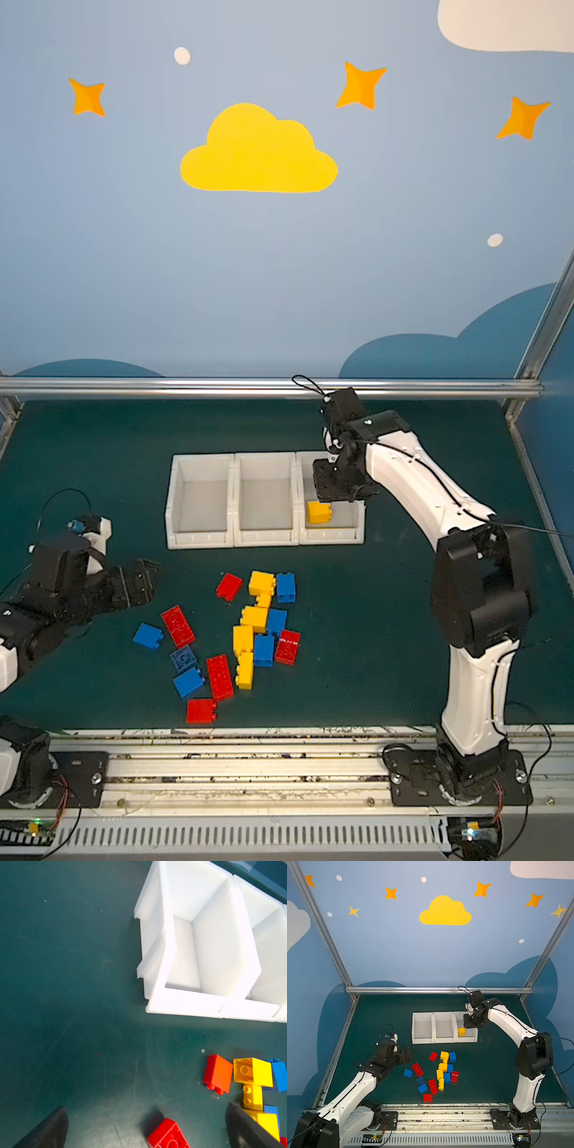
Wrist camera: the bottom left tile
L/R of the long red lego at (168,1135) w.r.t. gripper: Right
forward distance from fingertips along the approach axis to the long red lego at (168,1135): 0.035 meters
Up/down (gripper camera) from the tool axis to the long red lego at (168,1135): Down
